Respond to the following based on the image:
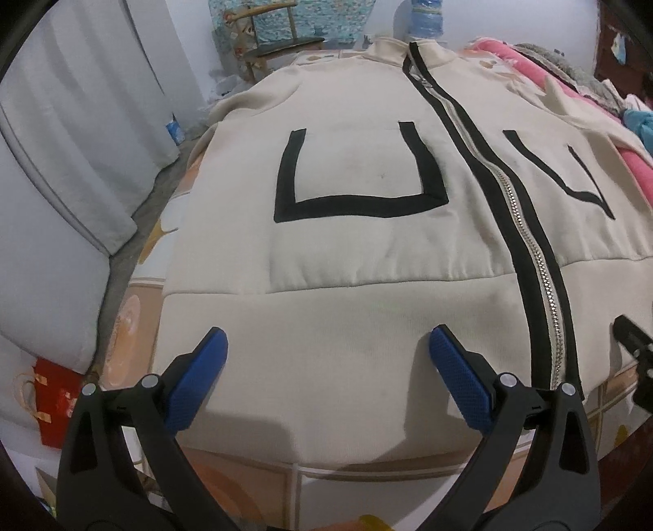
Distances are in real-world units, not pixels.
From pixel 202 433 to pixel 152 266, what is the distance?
0.427ft

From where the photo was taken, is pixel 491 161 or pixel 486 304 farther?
pixel 491 161

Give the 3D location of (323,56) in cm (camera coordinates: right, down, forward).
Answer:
(-1.0, -44.7, 41.6)

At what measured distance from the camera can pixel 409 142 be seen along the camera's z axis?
7.22 inches

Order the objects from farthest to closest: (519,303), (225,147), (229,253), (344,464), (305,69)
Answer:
(305,69) → (225,147) → (229,253) → (519,303) → (344,464)

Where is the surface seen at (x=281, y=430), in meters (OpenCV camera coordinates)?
(-0.021, 0.076, 0.093)

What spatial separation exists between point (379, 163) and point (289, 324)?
5.03 inches

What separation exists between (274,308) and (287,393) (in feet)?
0.140

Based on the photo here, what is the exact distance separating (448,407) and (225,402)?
10.4cm

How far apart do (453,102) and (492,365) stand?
0.281 m

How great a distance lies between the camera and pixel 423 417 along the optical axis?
0.285 feet

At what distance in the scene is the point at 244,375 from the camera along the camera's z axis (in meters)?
0.107

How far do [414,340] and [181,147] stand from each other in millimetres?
1701

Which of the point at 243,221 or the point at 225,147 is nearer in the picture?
the point at 243,221

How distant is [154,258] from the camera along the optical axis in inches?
6.50

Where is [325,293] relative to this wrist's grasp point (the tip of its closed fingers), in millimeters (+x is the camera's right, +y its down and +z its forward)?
(-1, -19, -6)

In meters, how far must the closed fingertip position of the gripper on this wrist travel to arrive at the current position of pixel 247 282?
0.050

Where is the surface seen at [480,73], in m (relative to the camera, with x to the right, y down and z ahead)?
(0.292, -0.359, 0.312)

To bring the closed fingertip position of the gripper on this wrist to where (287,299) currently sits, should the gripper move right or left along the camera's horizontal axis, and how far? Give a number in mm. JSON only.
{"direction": "left", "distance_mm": 21}

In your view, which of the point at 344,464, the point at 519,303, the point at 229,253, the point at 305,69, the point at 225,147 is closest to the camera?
the point at 344,464

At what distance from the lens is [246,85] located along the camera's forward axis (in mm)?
1294

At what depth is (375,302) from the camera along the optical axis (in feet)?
0.390

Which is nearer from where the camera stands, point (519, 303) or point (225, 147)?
point (519, 303)

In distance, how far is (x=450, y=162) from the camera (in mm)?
167

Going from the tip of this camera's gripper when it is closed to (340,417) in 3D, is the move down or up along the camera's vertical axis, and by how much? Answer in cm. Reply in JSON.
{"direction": "down", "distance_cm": 3.2}

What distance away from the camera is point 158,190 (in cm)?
107.2

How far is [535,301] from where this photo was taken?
0.324 ft
